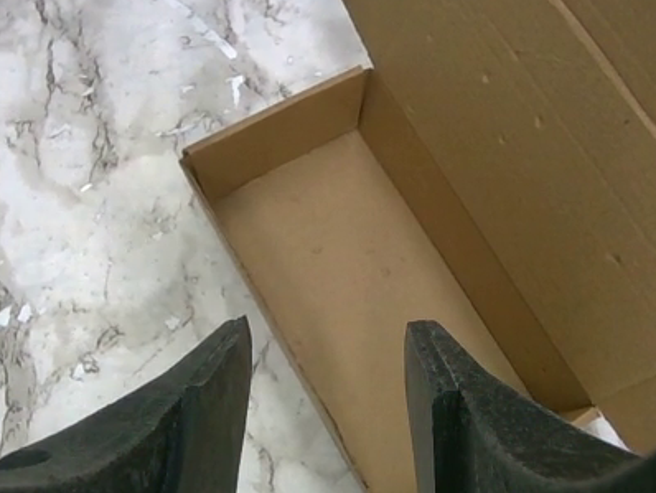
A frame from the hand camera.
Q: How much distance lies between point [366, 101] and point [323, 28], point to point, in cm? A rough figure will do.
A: about 7 cm
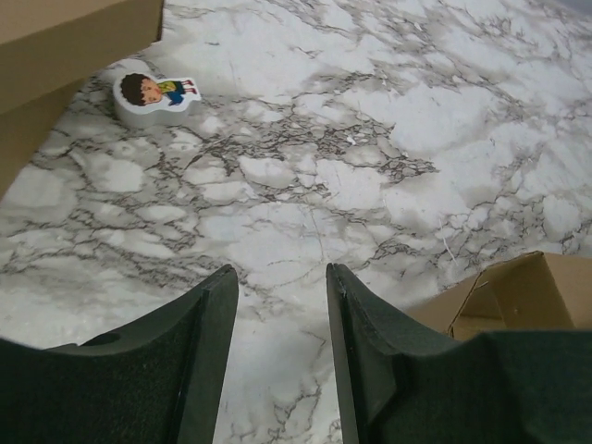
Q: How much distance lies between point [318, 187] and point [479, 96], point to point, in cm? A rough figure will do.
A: about 26 cm
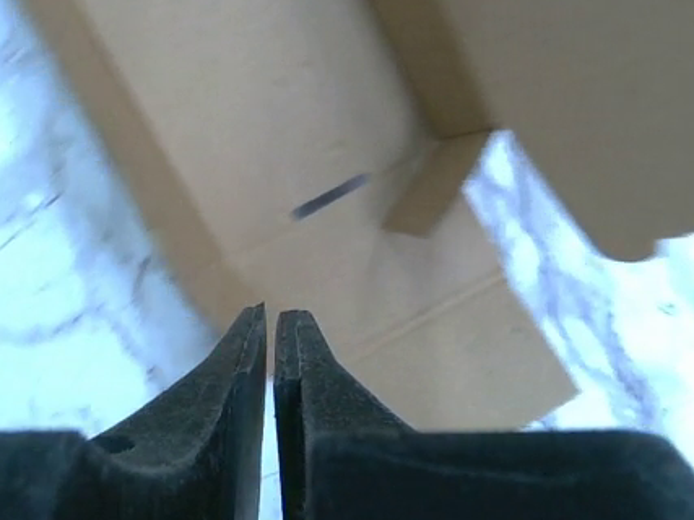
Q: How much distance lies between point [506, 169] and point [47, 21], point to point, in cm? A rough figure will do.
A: about 19 cm
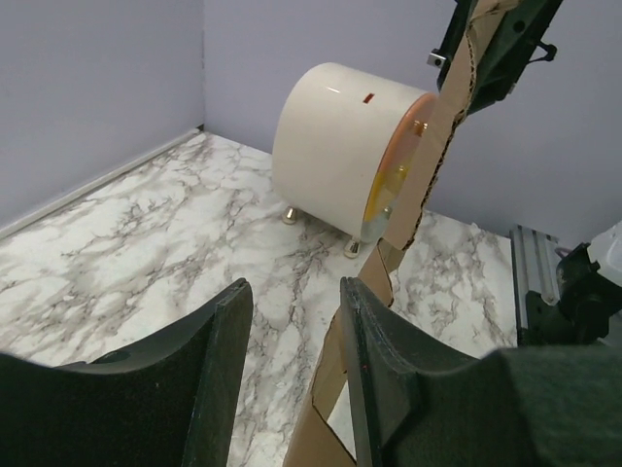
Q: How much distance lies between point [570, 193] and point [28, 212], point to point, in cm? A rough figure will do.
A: about 93 cm
